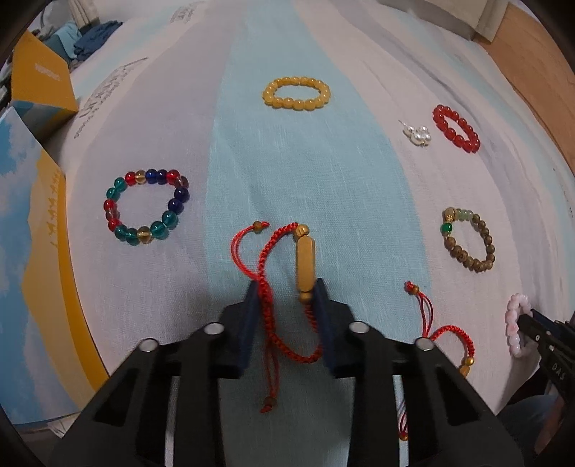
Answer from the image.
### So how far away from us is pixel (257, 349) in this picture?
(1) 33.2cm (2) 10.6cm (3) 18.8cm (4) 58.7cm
(2)

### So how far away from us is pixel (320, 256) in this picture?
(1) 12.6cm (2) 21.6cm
(1)

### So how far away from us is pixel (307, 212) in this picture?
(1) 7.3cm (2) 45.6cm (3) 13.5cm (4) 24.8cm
(3)

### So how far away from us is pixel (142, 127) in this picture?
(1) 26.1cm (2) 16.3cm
(2)

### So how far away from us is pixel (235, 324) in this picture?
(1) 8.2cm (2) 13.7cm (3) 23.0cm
(1)

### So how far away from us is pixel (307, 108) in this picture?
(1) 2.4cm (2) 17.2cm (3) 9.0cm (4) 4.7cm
(2)

